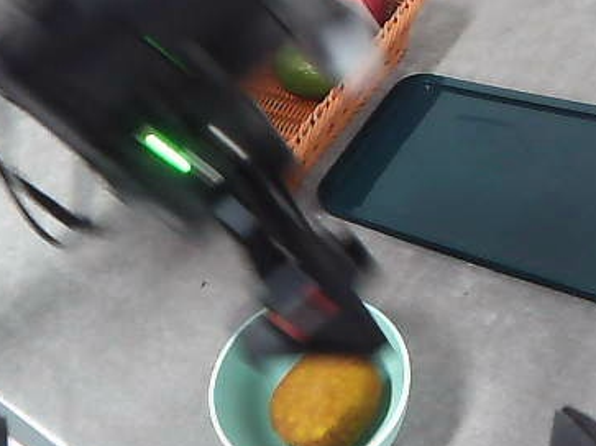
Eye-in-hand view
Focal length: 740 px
[request] distance from camera to the spot at (463, 253)?
[reply] 51.2cm
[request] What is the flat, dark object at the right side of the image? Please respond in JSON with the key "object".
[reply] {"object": "tray"}
[request] Estimate how far from the lens the bowl @ (235, 423) is.
[reply] 43.0cm
[request] which of the dark rectangular plate @ (529, 184) and the yellow-brown fruit @ (324, 407) does the camera see from farther away
[reply] the dark rectangular plate
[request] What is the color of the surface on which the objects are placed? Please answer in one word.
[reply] Grey
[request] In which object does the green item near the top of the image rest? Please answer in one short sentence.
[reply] The green item rests in a woven basket.
